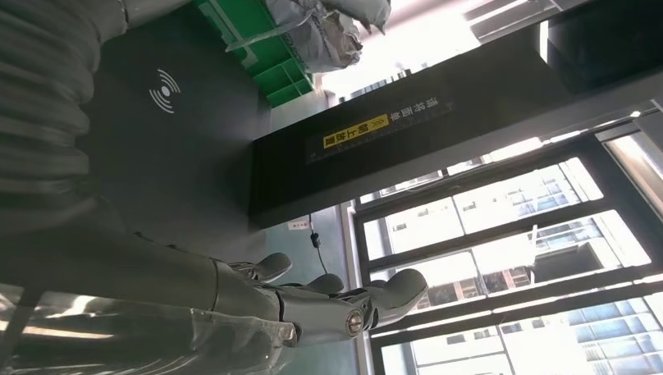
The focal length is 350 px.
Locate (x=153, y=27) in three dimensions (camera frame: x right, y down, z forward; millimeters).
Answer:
(-211, -189, 416)

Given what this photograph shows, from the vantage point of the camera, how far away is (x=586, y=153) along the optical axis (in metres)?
2.570

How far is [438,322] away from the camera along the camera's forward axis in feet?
8.879

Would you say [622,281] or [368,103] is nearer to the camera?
[368,103]

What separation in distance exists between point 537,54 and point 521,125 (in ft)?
0.325

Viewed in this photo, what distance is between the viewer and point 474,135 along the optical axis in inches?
15.18

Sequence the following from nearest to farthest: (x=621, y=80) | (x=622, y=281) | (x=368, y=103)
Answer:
(x=621, y=80) → (x=368, y=103) → (x=622, y=281)

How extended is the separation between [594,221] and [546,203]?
0.327m

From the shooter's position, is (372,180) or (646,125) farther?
(646,125)

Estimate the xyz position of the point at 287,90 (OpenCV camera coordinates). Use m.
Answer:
(-0.083, -0.183, 0.671)

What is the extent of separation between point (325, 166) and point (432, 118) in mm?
144

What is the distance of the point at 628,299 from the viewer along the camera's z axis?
223.7cm

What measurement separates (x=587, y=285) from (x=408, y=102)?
2.633 metres

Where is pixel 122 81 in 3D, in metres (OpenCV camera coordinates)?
(-0.202, -0.102, 0.339)

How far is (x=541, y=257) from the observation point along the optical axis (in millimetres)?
2577

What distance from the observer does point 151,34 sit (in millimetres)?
409

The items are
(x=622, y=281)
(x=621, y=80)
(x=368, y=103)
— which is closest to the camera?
(x=621, y=80)

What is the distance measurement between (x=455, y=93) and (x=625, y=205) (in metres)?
2.629

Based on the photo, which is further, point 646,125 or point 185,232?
point 646,125

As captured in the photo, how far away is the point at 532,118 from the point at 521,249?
8.750ft

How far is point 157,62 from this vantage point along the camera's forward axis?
15.71 inches

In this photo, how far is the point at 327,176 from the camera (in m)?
0.446

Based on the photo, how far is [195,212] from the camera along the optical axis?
37.8cm
